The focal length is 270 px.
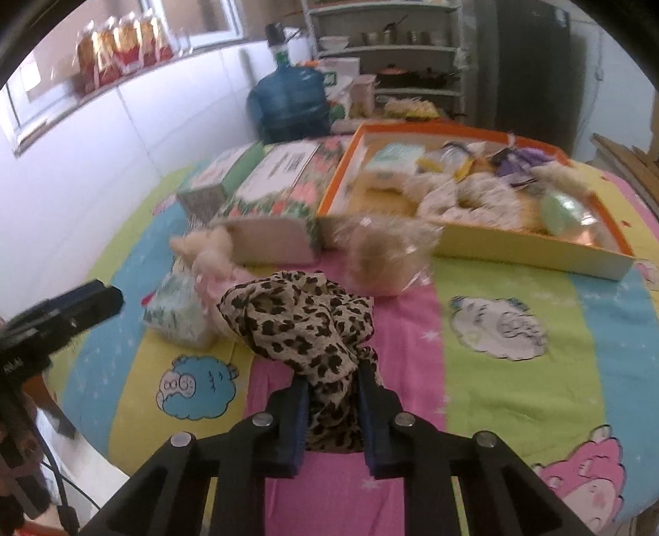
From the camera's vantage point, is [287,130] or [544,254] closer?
[544,254]

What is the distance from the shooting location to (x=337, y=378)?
0.093 meters

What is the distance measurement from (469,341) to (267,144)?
105.5cm

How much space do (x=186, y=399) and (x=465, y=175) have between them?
0.302m

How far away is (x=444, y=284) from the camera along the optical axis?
0.182 metres

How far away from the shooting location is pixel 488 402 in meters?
0.123

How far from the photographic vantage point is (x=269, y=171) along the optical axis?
22.4 centimetres

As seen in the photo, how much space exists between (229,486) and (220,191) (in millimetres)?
232

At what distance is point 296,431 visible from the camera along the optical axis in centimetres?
6.9

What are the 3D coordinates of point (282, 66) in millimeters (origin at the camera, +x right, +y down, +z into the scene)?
(-173, -740, 772)

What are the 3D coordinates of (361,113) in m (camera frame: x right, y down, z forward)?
(0.159, -0.806, 1.236)

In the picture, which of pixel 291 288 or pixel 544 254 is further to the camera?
pixel 544 254

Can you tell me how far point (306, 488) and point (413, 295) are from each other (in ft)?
0.464

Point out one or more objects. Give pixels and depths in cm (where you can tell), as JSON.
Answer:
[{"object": "striped cartoon sheet", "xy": [492, 287], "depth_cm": 17.2}, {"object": "clear bag", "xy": [386, 261]}, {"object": "orange-rimmed tray", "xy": [527, 247], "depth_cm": 16.5}, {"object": "blue water jug", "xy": [289, 102]}, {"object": "leopard-print cloth", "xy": [298, 322], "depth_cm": 10.2}]

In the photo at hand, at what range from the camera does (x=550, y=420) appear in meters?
0.102

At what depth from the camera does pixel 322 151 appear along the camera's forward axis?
0.801ft

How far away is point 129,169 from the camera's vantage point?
0.418 metres

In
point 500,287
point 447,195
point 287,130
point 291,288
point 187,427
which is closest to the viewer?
point 291,288
